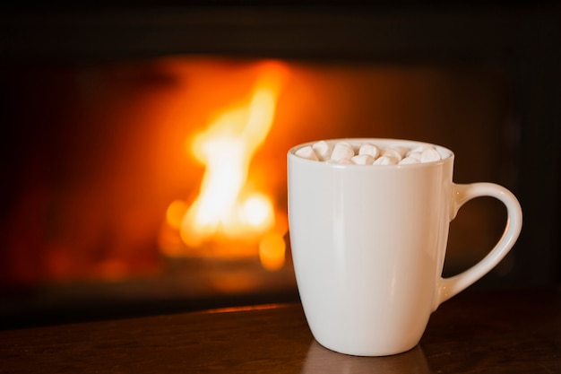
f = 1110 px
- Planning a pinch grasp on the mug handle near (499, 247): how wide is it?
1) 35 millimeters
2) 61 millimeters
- 1)
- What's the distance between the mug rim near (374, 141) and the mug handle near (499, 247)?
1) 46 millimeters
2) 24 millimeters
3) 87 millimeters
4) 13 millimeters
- 3)
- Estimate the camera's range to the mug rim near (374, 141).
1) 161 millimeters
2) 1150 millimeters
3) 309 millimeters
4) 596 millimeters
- 4)
